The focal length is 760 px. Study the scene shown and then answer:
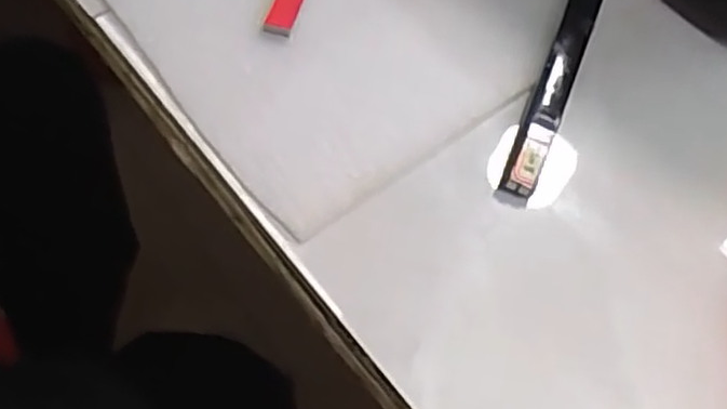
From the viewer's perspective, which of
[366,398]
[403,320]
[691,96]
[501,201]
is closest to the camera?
[403,320]

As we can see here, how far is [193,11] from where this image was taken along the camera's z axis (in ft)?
1.131

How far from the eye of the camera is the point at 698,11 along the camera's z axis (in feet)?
1.260

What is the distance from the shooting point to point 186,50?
1.102ft

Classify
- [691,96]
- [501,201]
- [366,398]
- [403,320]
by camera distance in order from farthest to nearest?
[366,398] > [691,96] > [501,201] > [403,320]

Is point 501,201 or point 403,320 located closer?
point 403,320

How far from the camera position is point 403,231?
1.009ft

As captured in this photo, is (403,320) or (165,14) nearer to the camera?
(403,320)

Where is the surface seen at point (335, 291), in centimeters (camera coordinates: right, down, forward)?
(-1.1, 3.3, 29.3)

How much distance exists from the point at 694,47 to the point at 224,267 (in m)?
0.716

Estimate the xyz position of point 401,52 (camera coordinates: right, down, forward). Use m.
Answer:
(0.017, -0.069, 0.346)

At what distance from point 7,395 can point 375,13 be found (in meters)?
0.292

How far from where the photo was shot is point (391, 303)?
29.3 cm

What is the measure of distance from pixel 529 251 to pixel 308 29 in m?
0.140

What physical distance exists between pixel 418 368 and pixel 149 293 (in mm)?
808

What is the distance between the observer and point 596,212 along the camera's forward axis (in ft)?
1.052

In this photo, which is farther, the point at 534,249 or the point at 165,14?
the point at 165,14

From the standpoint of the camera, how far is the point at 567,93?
13.63 inches

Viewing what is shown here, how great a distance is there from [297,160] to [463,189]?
0.070m

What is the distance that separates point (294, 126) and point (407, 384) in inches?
4.57

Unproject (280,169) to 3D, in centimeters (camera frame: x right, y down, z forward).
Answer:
(-3.4, -1.4, 31.1)

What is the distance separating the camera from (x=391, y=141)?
0.324 meters

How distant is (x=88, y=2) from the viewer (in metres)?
0.347
